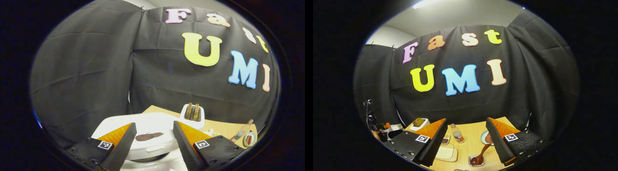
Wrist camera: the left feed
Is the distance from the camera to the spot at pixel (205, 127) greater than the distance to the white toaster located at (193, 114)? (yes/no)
yes
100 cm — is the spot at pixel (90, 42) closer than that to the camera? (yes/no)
yes
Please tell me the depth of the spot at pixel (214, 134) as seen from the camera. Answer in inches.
14.7 in
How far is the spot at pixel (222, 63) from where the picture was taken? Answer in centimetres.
50.5 cm
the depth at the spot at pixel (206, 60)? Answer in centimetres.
57.0 cm
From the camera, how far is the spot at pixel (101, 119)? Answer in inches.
27.6 in
